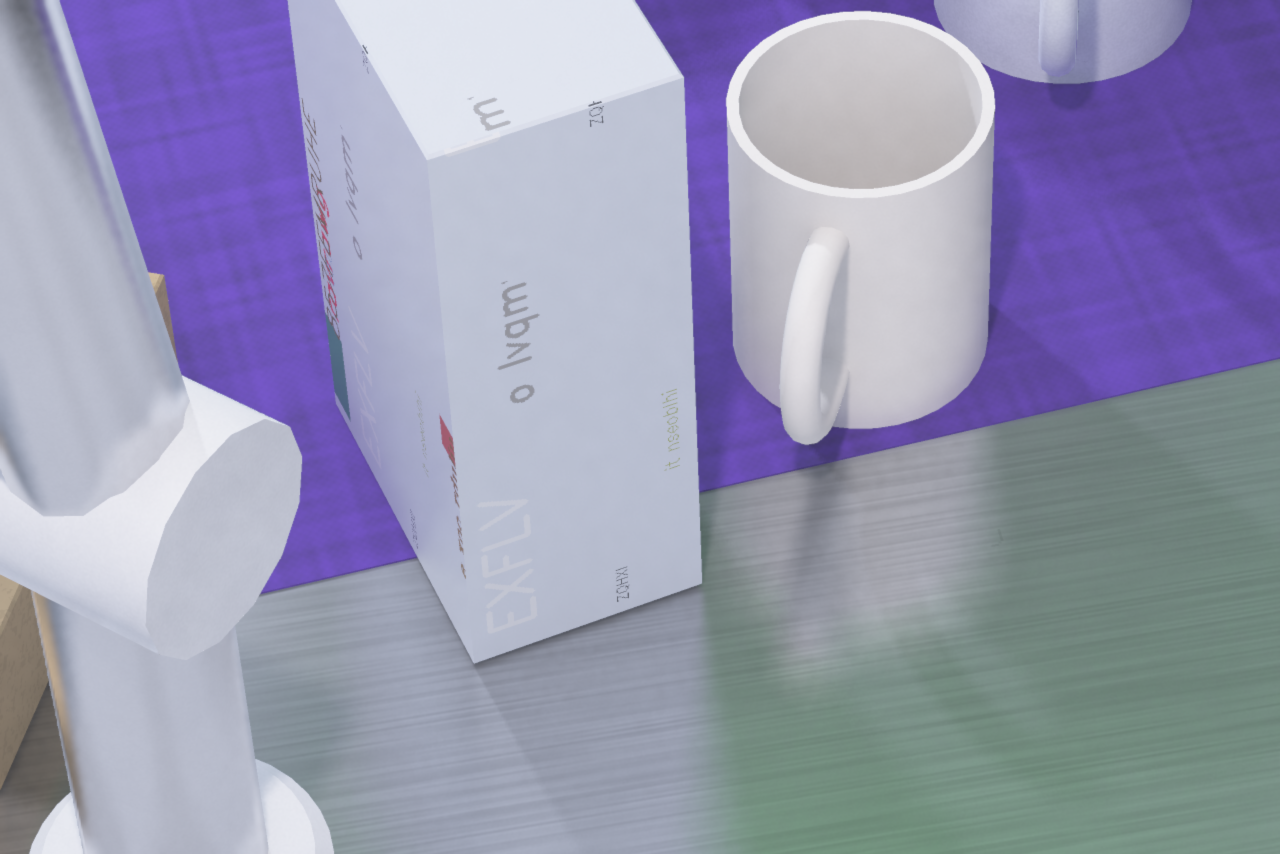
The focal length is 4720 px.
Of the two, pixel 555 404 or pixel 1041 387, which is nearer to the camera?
pixel 555 404

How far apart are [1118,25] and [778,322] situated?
15.3cm

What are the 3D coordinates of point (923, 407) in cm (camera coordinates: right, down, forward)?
(7.2, -0.5, 120.6)

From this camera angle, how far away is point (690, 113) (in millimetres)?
1286

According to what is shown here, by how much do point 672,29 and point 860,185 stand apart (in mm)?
103

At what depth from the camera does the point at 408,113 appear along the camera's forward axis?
1.038 m

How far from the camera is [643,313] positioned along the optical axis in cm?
109.4

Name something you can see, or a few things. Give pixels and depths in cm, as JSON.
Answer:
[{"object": "box", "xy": [510, 296], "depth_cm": 107.1}]

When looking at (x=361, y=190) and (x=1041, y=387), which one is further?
(x=1041, y=387)

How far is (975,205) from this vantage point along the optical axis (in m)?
1.169

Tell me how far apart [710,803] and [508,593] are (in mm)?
71

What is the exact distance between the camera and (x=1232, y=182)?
1.262 meters

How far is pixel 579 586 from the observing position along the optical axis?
1.154 m

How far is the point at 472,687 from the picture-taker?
45.46 inches

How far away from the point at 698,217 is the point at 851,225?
0.114 meters

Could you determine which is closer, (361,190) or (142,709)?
(142,709)

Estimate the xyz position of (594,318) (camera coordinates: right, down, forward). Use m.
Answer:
(-0.010, -0.025, 1.088)

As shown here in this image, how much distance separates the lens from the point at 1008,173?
1.267 m
